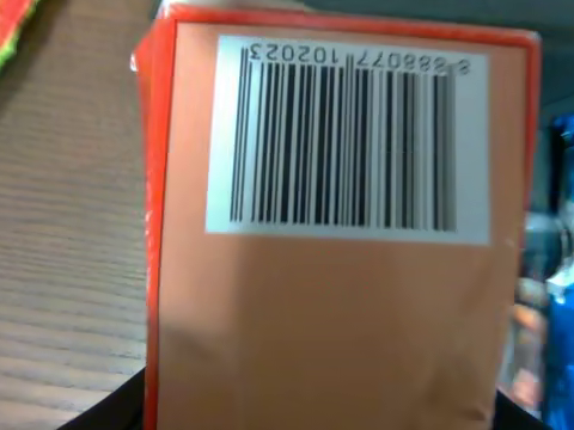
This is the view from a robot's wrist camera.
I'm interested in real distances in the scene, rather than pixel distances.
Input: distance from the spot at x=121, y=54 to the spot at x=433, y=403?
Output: 16.6 cm.
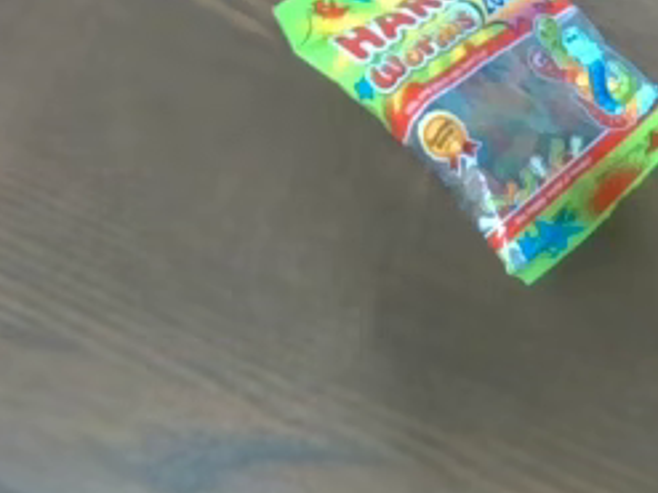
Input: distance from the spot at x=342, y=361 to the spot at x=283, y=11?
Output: 17.7 cm.
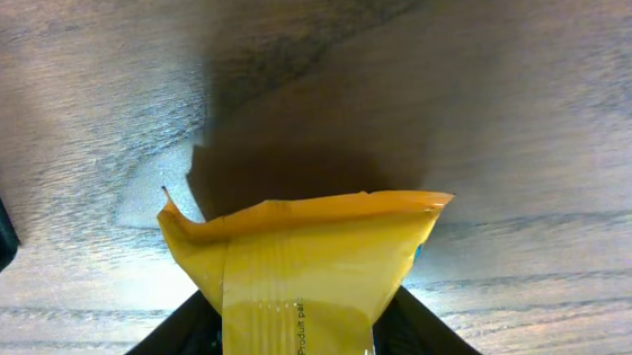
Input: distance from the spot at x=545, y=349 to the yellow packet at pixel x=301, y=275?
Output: 9.1 cm.
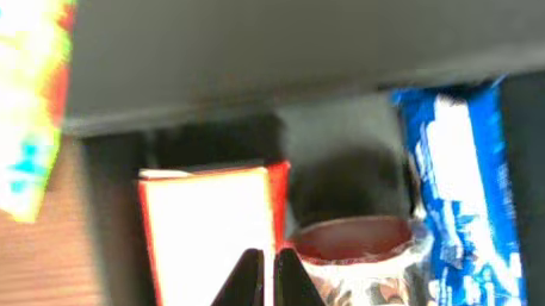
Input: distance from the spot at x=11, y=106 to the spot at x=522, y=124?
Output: 25.8 cm.
